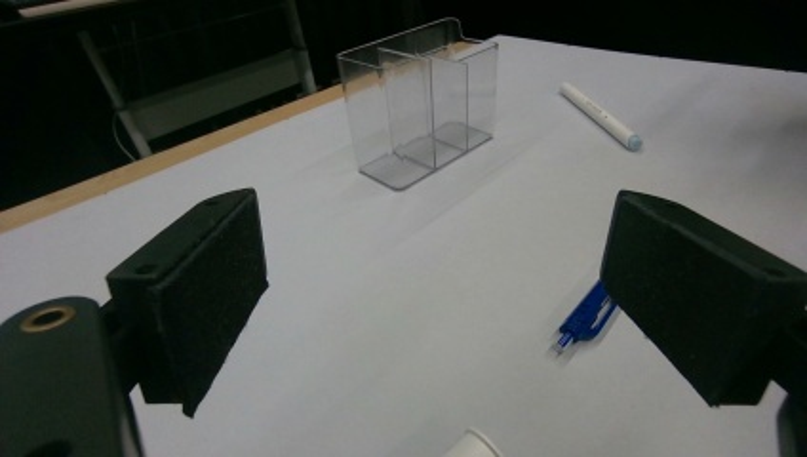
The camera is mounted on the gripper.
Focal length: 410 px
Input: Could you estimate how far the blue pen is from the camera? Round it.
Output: By my estimate, the blue pen is 21 cm from the camera.
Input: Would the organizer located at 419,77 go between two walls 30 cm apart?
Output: Yes.
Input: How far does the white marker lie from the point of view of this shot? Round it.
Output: Looking through the camera, the white marker is about 37 cm away.
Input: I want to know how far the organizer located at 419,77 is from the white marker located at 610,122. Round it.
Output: Measured point to point, the organizer located at 419,77 and the white marker located at 610,122 are 19 cm apart.
